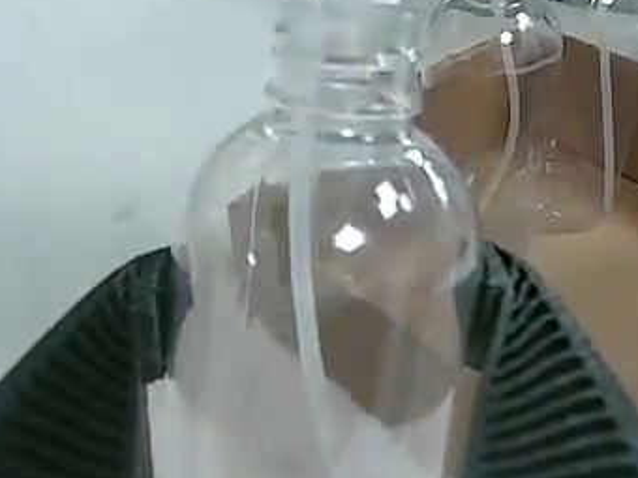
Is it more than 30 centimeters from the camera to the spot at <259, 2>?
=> Yes.
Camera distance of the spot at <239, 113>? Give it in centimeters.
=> Approx. 40.1 centimeters.
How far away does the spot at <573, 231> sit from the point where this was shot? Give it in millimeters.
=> Approx. 319 millimeters.
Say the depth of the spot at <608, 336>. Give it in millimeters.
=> Approx. 282 millimeters.
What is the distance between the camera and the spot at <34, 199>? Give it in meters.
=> Approx. 0.349 meters.
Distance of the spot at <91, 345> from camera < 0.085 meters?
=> No.
